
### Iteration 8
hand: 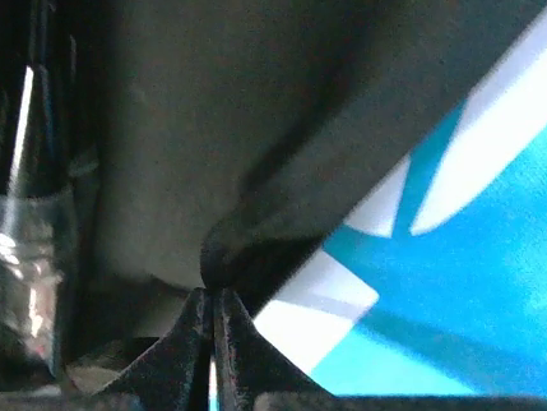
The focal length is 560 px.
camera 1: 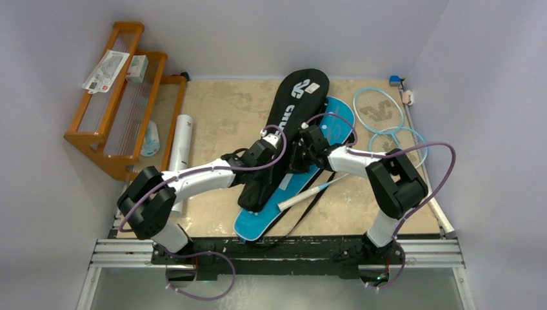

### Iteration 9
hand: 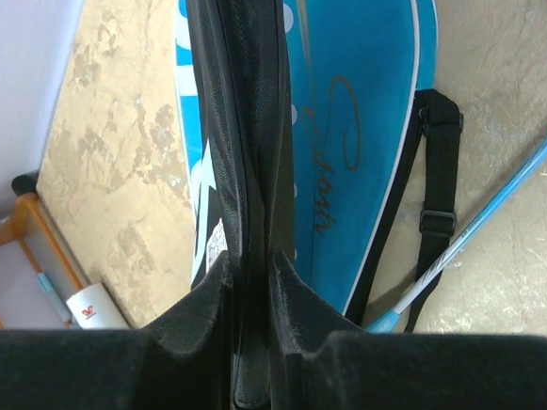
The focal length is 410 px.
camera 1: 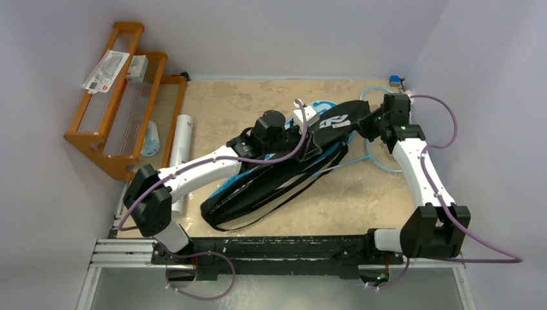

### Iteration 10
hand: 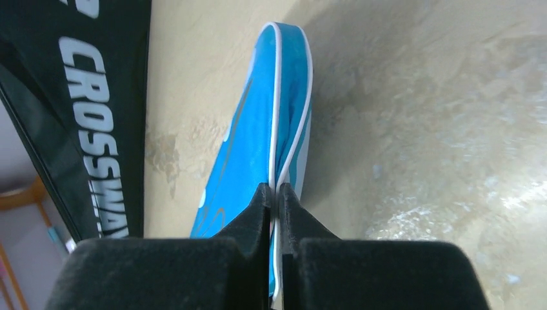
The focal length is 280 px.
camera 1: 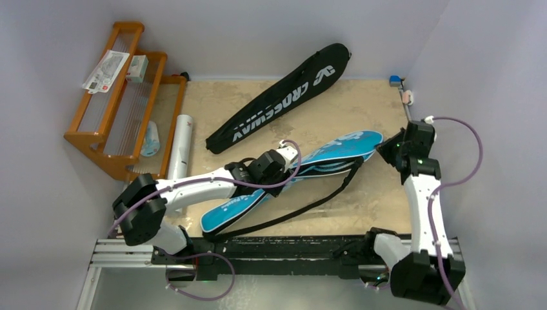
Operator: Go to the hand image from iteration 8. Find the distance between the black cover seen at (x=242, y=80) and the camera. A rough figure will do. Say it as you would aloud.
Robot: thirteen centimetres
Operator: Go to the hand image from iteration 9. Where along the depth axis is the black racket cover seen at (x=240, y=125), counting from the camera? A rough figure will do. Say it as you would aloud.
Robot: thirteen centimetres
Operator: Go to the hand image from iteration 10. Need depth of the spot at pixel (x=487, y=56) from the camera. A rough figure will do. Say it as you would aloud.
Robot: twenty-three centimetres
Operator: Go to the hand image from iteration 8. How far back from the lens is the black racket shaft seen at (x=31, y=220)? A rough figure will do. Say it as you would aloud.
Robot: thirteen centimetres
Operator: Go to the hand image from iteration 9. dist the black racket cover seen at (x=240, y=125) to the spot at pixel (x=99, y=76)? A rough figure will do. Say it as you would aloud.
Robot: forty-six centimetres
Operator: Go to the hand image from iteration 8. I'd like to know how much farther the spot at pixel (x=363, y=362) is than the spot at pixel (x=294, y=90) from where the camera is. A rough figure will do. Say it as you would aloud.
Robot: three centimetres
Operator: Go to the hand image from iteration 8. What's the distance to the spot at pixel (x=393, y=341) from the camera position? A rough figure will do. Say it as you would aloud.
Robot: fourteen centimetres
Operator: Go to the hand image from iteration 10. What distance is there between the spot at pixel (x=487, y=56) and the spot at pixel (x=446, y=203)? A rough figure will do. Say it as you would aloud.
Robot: thirteen centimetres
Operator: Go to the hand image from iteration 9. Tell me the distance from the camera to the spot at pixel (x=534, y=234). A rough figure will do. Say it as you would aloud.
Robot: twenty-six centimetres
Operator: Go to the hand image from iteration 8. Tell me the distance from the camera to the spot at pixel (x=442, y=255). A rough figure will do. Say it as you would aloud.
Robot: twelve centimetres
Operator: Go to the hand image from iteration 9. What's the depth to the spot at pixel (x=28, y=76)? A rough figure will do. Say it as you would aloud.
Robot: fifty-six centimetres
